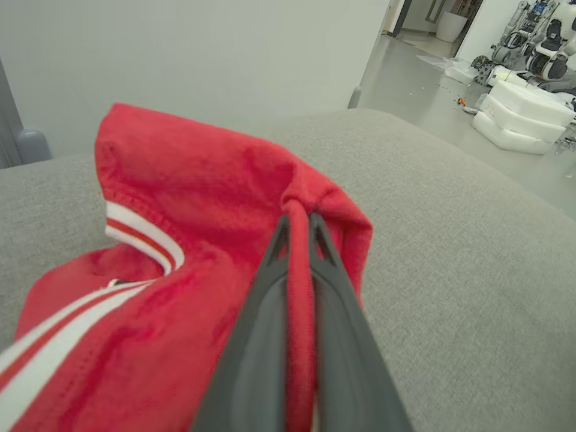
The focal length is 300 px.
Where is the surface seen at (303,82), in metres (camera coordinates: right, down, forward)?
(0.046, -0.382, 0.826)

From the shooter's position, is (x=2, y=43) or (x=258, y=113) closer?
(x=2, y=43)

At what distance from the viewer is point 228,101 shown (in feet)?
2.29

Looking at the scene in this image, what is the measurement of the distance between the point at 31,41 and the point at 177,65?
230 mm

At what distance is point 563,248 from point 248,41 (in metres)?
0.67

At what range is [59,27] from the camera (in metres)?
0.41

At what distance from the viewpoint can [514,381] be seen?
200 mm

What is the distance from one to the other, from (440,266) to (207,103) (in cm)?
59.5

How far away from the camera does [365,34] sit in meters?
0.87

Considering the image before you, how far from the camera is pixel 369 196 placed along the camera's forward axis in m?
0.33

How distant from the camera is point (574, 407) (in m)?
0.20

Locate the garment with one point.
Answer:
[207,198]

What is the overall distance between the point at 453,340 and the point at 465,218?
0.589 feet

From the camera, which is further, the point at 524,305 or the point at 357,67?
the point at 357,67

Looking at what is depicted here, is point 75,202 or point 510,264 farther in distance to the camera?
point 510,264

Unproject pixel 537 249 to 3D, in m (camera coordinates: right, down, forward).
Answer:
(0.291, 0.040, 0.332)

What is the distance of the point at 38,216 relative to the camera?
0.693 ft

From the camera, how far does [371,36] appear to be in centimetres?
88.8
